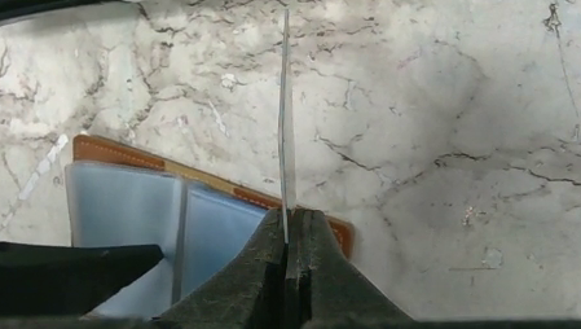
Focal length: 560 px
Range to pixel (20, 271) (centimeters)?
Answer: 21.5 centimeters.
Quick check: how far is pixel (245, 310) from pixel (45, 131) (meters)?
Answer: 0.271 meters.
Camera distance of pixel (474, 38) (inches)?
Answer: 7.4 inches.
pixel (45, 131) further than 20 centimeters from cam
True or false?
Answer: True.
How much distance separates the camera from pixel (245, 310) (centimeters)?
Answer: 8.3 centimeters.
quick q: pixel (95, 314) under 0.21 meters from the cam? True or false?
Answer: False.
